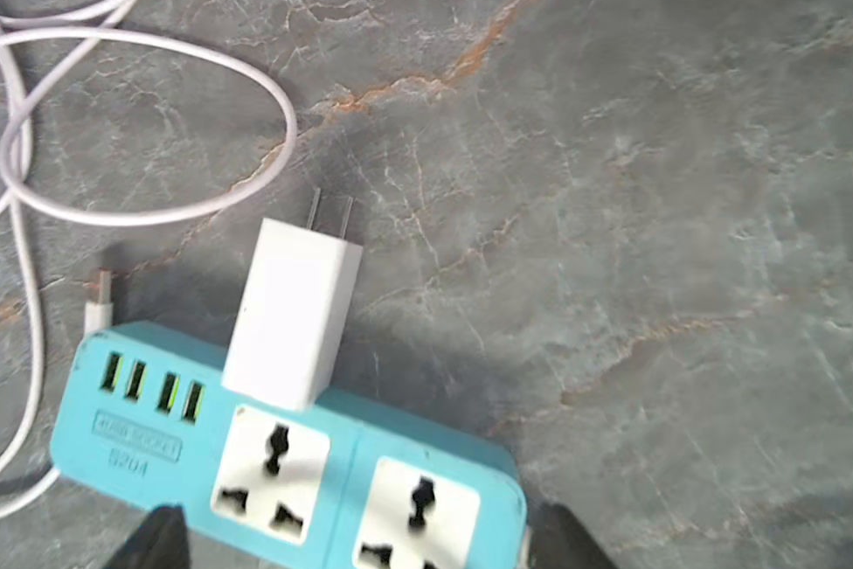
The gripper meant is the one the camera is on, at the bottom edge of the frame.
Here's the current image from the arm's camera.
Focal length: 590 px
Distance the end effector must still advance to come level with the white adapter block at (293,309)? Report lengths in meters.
About 0.086 meters
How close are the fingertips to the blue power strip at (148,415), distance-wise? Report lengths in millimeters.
About 126 millimeters
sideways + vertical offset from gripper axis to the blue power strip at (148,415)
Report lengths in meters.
0.070 meters to the left, 0.059 meters down
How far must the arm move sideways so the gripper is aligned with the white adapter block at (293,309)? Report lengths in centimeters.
1.9 centimeters to the left
